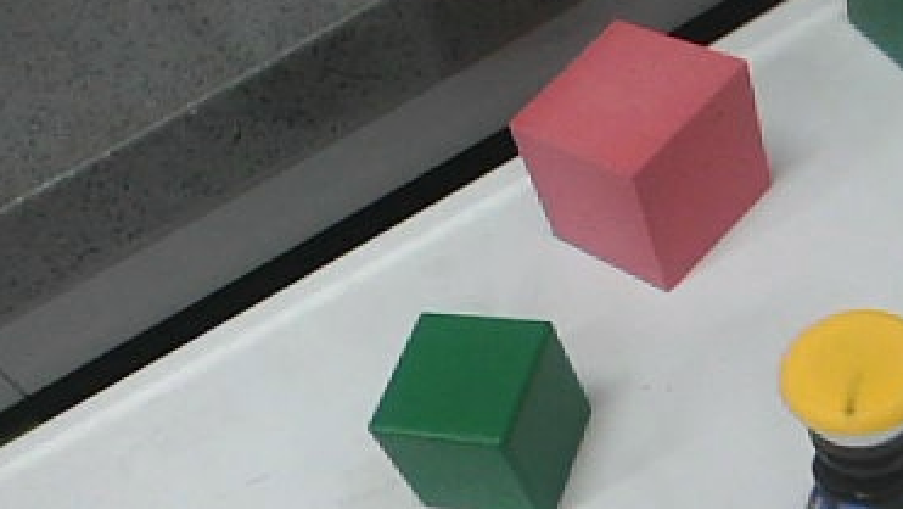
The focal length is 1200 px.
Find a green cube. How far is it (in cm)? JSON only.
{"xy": [480, 415], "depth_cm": 35.9}
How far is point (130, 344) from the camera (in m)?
0.495
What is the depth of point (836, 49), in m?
0.469
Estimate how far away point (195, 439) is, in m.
0.466
